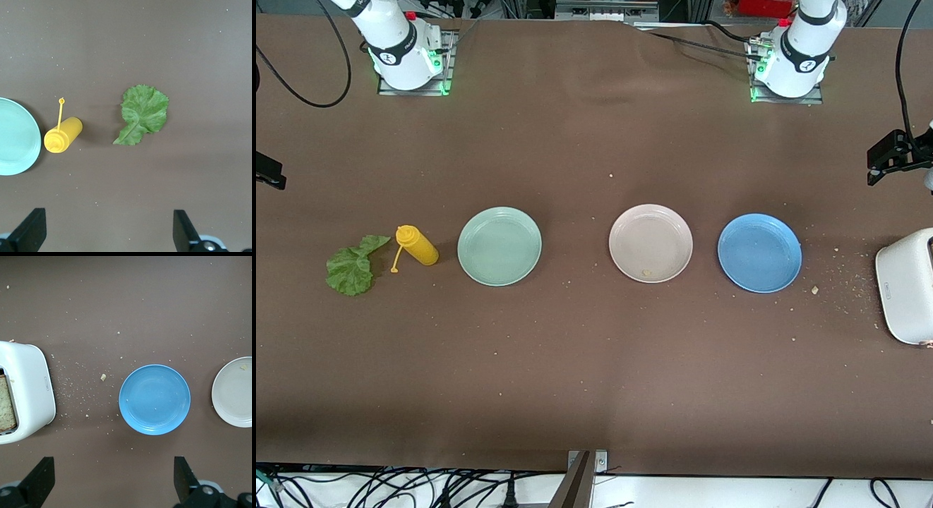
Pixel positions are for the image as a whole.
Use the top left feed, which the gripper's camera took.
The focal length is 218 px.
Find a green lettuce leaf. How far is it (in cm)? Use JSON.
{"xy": [141, 112], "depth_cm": 52.8}
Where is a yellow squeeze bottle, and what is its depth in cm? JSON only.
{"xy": [63, 135], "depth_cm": 40.9}
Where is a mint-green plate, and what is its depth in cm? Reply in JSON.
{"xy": [0, 136], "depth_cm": 54.7}
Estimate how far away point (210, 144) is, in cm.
56.1
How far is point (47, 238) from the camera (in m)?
0.628
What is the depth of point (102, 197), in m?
0.596
